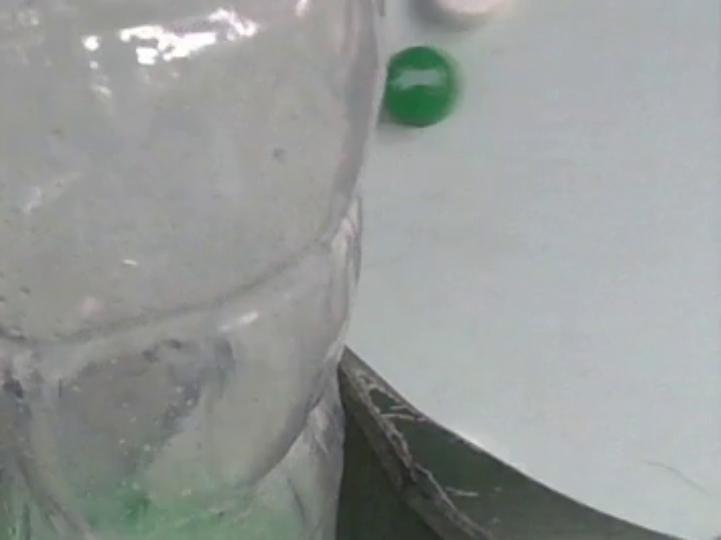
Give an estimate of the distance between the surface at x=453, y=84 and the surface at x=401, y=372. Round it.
11 centimeters.
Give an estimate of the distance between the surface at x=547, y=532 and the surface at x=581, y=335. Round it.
26 centimeters.
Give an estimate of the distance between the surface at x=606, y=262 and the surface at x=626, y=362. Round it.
4 centimeters.
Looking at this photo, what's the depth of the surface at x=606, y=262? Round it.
34 centimeters.
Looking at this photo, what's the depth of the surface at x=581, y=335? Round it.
33 centimeters.
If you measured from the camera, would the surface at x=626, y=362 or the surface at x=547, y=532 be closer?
The surface at x=547, y=532.
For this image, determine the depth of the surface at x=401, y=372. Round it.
34 centimeters.
